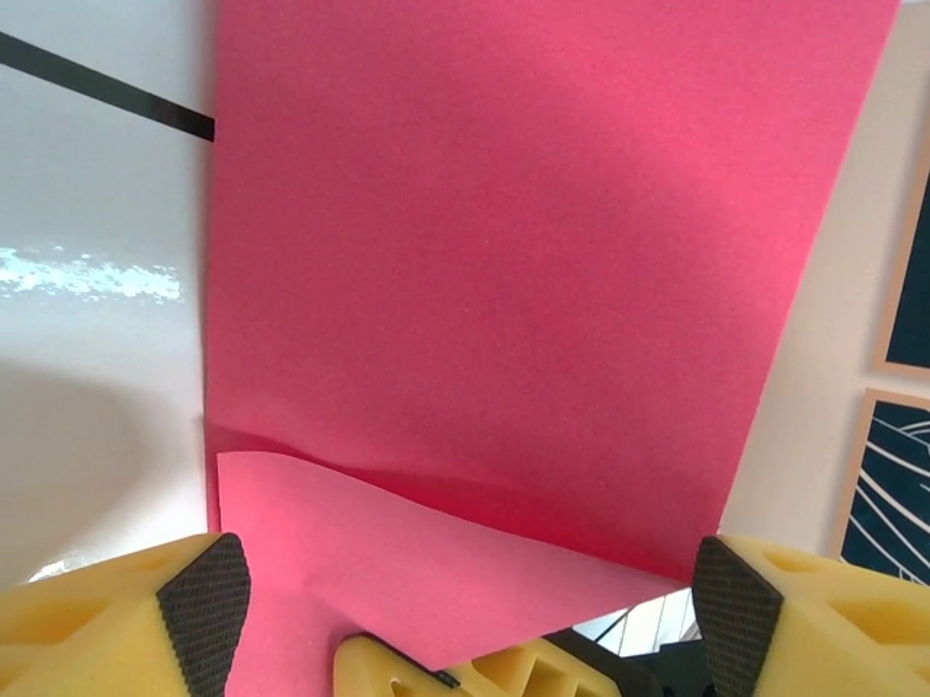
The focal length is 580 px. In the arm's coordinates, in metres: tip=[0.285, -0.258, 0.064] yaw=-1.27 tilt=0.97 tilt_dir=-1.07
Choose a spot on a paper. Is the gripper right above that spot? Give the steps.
Paper: pixel (346, 558)
Going straight down, the gripper lands at: (337, 500)
Gap right in the picture: about 0.001 m
Gap up in the picture: about -0.014 m
Picture right, in the arm's axes = (cos(yaw), sin(yaw)) = (cos(-1.27), sin(-1.27)) = (0.296, -0.955)
Picture up, in the arm's axes = (-sin(yaw), cos(yaw)) = (0.955, 0.296)
Move = gap right * picture right + gap up * picture up = 0.001 * (0.296, -0.955) + (-0.014) * (0.955, 0.296) = (-0.013, -0.005) m
Target = tip + move = (0.285, -0.258) + (-0.013, -0.005) = (0.272, -0.263) m
Length of the move = sqrt((-0.013)^2 + (-0.005)^2) = 0.014 m
Lined up (within 0.02 m)? 0.014 < 0.02, so yes
